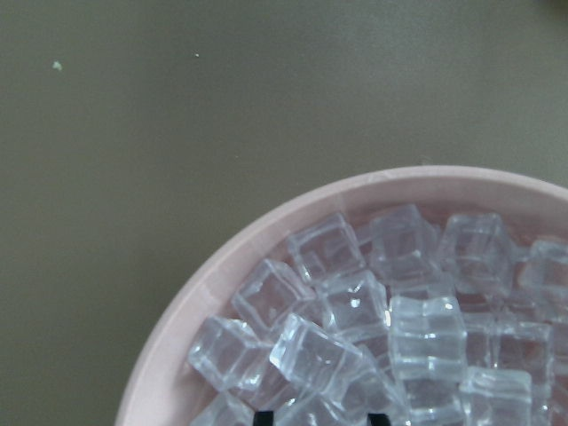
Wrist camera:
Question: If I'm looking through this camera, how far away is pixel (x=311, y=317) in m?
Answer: Roughly 0.181 m from the viewpoint.

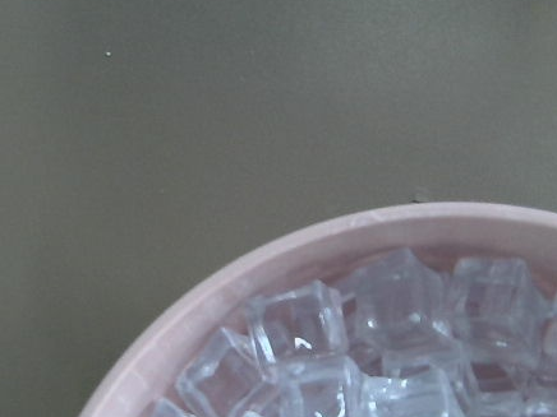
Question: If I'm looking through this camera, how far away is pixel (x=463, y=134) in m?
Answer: Roughly 0.241 m from the viewpoint.

